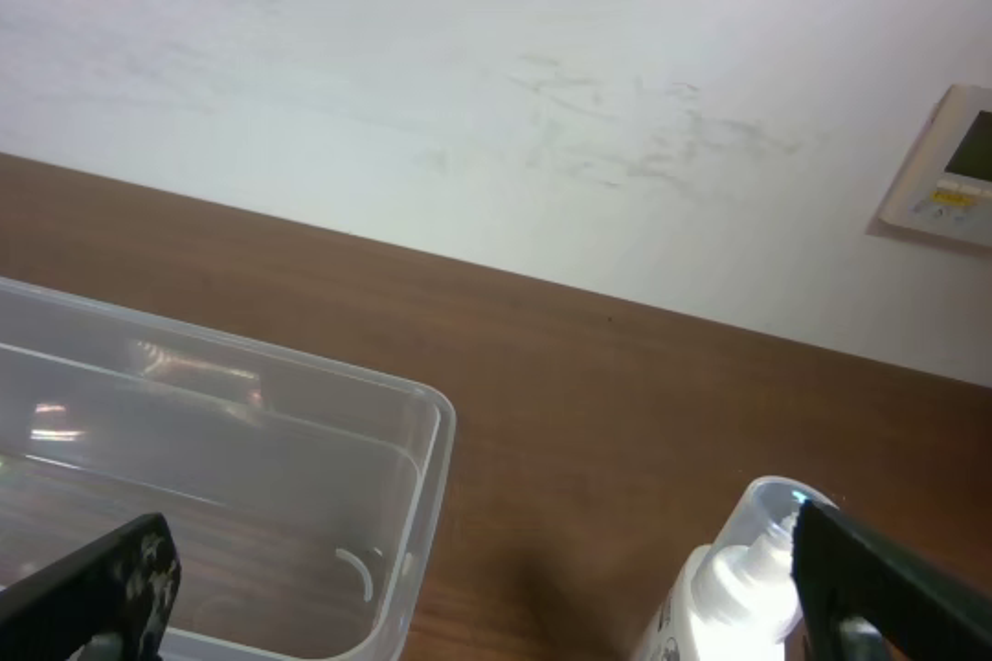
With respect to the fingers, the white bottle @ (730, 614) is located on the right.
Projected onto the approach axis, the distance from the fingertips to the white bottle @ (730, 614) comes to 5.3 cm.
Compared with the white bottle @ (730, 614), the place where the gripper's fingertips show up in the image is higher.
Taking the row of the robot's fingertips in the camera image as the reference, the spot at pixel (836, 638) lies below it.
